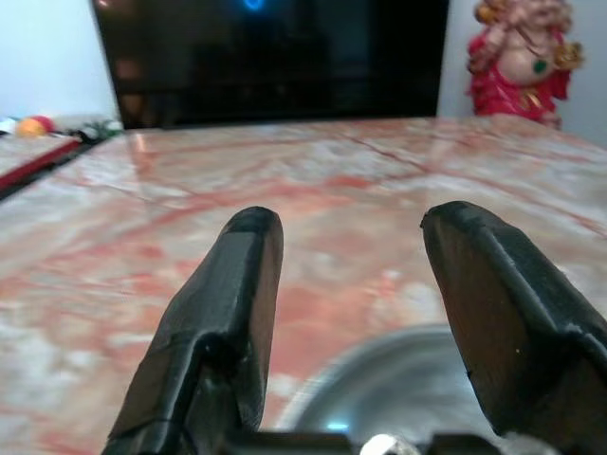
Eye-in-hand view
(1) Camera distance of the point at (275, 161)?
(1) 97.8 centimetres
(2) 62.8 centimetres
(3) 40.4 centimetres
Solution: (2) 62.8 centimetres
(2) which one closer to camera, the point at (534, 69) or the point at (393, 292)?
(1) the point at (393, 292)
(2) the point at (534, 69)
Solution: (1) the point at (393, 292)
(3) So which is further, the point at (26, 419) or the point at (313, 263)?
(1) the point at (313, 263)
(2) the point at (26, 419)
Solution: (1) the point at (313, 263)
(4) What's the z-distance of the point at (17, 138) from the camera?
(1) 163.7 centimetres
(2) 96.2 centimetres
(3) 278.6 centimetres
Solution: (2) 96.2 centimetres
